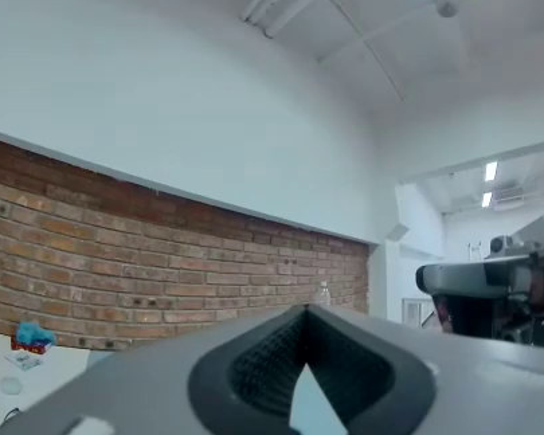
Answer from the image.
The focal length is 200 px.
| pixel column 203, row 181/pixel column 335, row 58 closer to camera | pixel column 203, row 181 |
| pixel column 255, row 251 depth value | 110 centimeters |
| pixel column 323, row 27 range from camera | 131 centimeters |
| pixel column 192, row 71 distance from viewpoint | 85 centimeters |
| distance between pixel column 335, row 58 and pixel column 323, row 27 | 32 centimeters |
| depth at pixel column 188, row 44 | 84 centimeters |
| true distance pixel column 176, row 164 to pixel column 203, row 181 | 13 centimeters |
